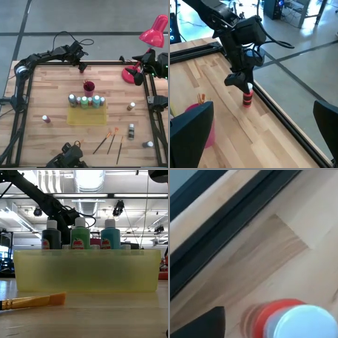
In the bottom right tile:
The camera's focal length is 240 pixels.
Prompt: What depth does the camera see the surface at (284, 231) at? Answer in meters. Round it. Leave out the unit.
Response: 0.20

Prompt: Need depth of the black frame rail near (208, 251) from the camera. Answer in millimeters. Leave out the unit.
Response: 172

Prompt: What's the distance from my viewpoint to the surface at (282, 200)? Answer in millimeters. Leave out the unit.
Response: 203

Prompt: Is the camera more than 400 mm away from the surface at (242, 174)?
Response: no

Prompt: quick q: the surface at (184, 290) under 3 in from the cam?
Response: no

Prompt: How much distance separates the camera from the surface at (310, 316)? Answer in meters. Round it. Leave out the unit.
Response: 0.09

